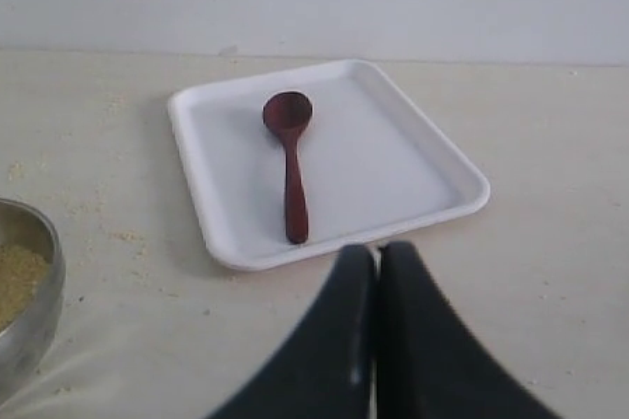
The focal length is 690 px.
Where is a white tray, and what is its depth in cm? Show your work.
Pixel: (383, 175)
Endpoints: (190, 188), (433, 125)
Size in the image = √((433 − 190)² + (188 − 125)²) = 251 px
Real size ≈ 19.5 cm
Distance from the camera = focal length × real size ÷ size in the image = 690 × 19.5 ÷ 251 = 53.6 cm
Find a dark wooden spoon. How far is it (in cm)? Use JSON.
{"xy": [287, 110], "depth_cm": 57.5}
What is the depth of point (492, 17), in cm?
66.7
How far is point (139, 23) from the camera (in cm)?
70.3
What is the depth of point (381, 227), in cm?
44.8
